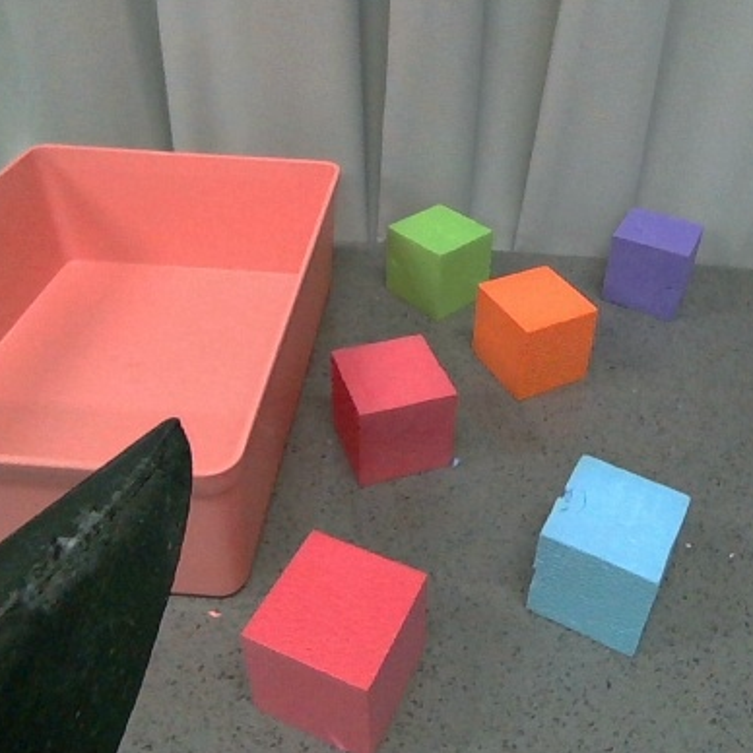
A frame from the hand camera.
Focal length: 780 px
Along where the gripper points, the separation between its tips and the blue block near (614, 528) is 7.4 in.
Lining up the fingers on the blue block near (614, 528) means moving them 2.9 in right and 8.2 in down.
